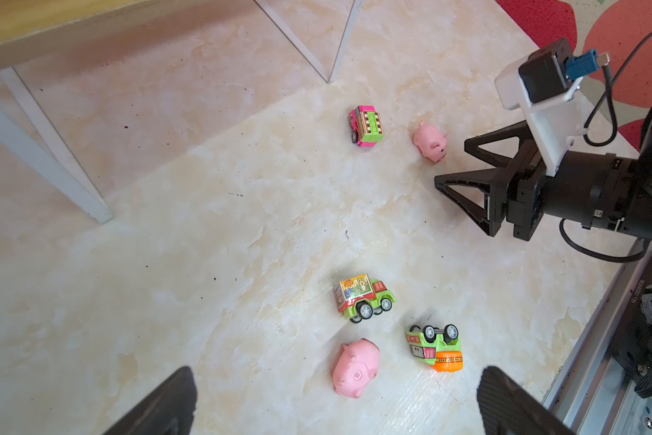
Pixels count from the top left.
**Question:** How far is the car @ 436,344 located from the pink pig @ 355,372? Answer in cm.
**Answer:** 8.1

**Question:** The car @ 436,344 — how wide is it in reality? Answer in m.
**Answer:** 0.047

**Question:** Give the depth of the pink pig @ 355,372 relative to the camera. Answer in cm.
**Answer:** 24.4

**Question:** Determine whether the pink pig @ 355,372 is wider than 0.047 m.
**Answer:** No

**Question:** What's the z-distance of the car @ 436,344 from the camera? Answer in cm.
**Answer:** 26.9

